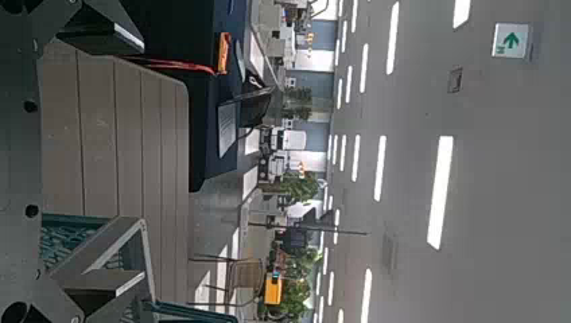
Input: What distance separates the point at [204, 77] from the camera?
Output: approx. 42.6 inches
